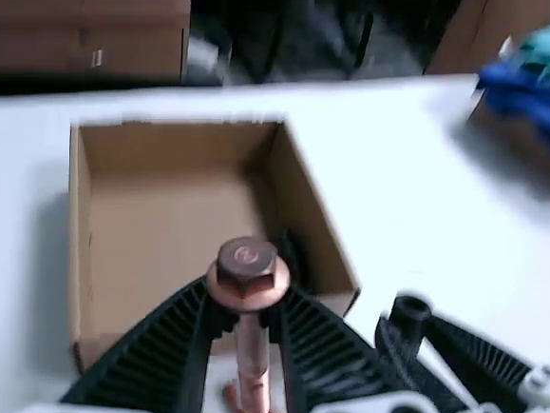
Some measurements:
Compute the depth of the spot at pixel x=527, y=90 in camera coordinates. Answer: 0.408 m
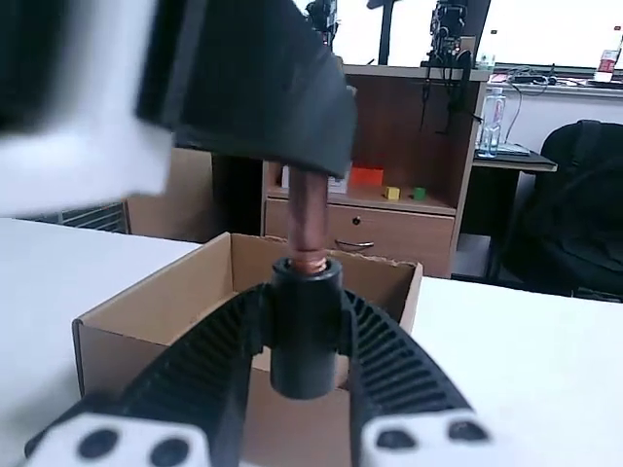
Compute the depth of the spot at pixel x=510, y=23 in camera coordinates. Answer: 1.518 m
